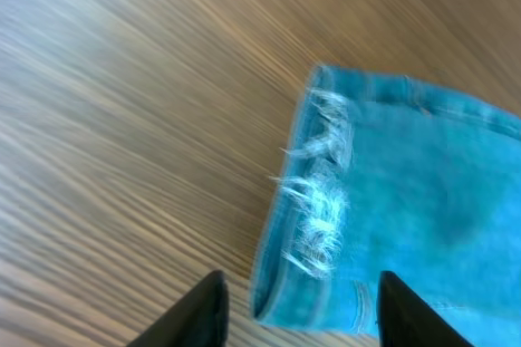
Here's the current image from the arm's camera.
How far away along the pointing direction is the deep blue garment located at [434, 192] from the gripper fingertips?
That'd be 8.3 inches.
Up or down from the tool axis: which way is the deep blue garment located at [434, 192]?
It's down in the gripper's frame.
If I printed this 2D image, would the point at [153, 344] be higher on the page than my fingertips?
No.
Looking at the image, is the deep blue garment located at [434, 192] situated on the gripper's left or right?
Looks like right.
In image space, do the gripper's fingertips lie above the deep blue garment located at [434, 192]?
No.
